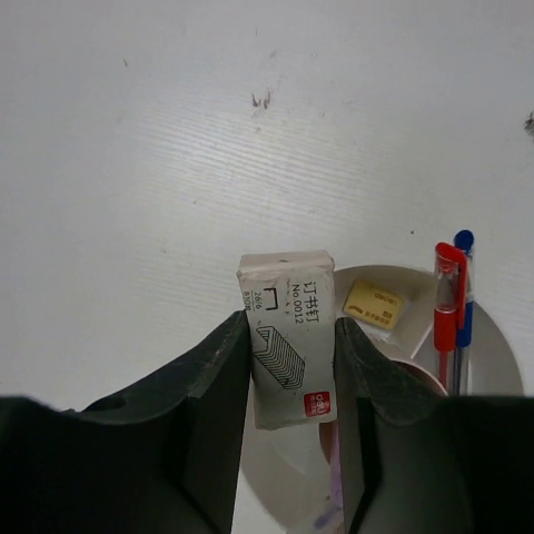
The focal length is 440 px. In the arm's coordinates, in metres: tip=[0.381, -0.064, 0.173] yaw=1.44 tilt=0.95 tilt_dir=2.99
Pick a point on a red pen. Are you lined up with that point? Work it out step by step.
Red pen: at (446, 306)
Where the gripper would land, going straight down: (292, 323)
Offset right in the picture ≈ 0.067 m
Offset up in the picture ≈ 0.006 m
Picture right, in the arm's axes = (cos(yaw), sin(yaw)) = (cos(1.44), sin(1.44)) = (0.130, 0.991)
Picture up, in the arm's axes = (-sin(yaw), cos(yaw)) = (-0.991, 0.130)
Move = offset right × picture right + offset up × picture up = 0.067 × (0.130, 0.991) + 0.006 × (-0.991, 0.130) = (0.003, 0.067) m
New position = tip + move = (0.381, -0.064) + (0.003, 0.067) = (0.384, 0.003) m
Distance to move = √(0.003² + 0.067²) = 0.067 m
Lined up (within 0.02 m)? 0.067 ≥ 0.02, so no
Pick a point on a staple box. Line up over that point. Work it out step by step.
Staple box: at (285, 295)
Where the gripper would land, going straight down: (292, 323)
Offset right in the picture ≈ -0.002 m
Offset up in the picture ≈ 0.009 m
Picture right, in the arm's axes = (cos(yaw), sin(yaw)) = (cos(1.44), sin(1.44)) = (0.130, 0.991)
Picture up, in the arm's axes = (-sin(yaw), cos(yaw)) = (-0.991, 0.130)
Move = offset right × picture right + offset up × picture up = -0.002 × (0.130, 0.991) + 0.009 × (-0.991, 0.130) = (-0.009, -0.001) m
New position = tip + move = (0.381, -0.064) + (-0.009, -0.001) = (0.372, -0.065) m
Distance to move = √((-0.009)² + (-0.001)²) = 0.009 m
Lined up already (within 0.02 m)? 0.009 < 0.02, so yes
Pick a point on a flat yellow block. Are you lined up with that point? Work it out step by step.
Flat yellow block: at (373, 304)
Where the gripper would land, going straight down: (292, 323)
Offset right in the picture ≈ 0.051 m
Offset up in the picture ≈ 0.006 m
Picture right, in the arm's axes = (cos(yaw), sin(yaw)) = (cos(1.44), sin(1.44)) = (0.130, 0.991)
Picture up, in the arm's axes = (-sin(yaw), cos(yaw)) = (-0.991, 0.130)
Move = offset right × picture right + offset up × picture up = 0.051 × (0.130, 0.991) + 0.006 × (-0.991, 0.130) = (0.001, 0.051) m
New position = tip + move = (0.381, -0.064) + (0.001, 0.051) = (0.382, -0.013) m
Distance to move = √(0.001² + 0.051²) = 0.051 m
Lined up (within 0.02 m)? 0.051 ≥ 0.02, so no
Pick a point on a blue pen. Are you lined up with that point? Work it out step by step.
Blue pen: at (465, 330)
Where the gripper would land, going straight down: (292, 323)
Offset right in the picture ≈ 0.079 m
Offset up in the picture ≈ -0.006 m
Picture right, in the arm's axes = (cos(yaw), sin(yaw)) = (cos(1.44), sin(1.44)) = (0.130, 0.991)
Picture up, in the arm's axes = (-sin(yaw), cos(yaw)) = (-0.991, 0.130)
Move = offset right × picture right + offset up × picture up = 0.079 × (0.130, 0.991) + (-0.006) × (-0.991, 0.130) = (0.016, 0.078) m
New position = tip + move = (0.381, -0.064) + (0.016, 0.078) = (0.397, 0.014) m
Distance to move = √(0.016² + 0.078²) = 0.080 m
Lined up (within 0.02 m)? 0.080 ≥ 0.02, so no
